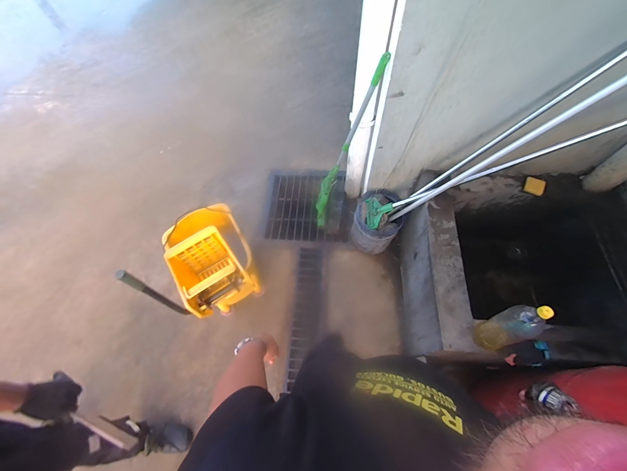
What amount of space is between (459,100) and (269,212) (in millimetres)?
1201

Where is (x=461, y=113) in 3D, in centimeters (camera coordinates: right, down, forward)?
(56.8, -46.6, 104.2)

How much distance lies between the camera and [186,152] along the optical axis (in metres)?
2.132

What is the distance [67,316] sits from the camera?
156.9 cm

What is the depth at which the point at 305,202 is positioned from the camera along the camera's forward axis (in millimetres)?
1892

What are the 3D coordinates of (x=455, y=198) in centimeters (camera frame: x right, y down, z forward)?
(69.1, -18.1, 131.9)

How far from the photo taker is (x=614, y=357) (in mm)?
961

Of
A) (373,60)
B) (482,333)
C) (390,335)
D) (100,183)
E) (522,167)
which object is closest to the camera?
(482,333)

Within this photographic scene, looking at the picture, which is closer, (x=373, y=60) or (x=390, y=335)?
(x=373, y=60)

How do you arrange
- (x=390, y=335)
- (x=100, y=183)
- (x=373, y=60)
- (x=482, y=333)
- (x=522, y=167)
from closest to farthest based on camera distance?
(x=482, y=333) → (x=373, y=60) → (x=522, y=167) → (x=390, y=335) → (x=100, y=183)

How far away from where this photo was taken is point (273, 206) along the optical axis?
1.830m

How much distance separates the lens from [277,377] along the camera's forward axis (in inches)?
56.18

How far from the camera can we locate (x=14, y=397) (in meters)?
0.699

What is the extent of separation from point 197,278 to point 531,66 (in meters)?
1.496

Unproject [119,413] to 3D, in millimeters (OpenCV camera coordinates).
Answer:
(-986, 901, 1376)

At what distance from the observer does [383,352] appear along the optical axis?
1479 millimetres

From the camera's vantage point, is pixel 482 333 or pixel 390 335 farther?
pixel 390 335

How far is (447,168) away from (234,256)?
107.4 cm

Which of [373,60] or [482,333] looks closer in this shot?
[482,333]

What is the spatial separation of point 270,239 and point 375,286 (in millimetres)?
706

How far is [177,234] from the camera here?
57.16 inches

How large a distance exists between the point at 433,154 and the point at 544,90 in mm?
416

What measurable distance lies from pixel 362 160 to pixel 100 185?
6.349ft
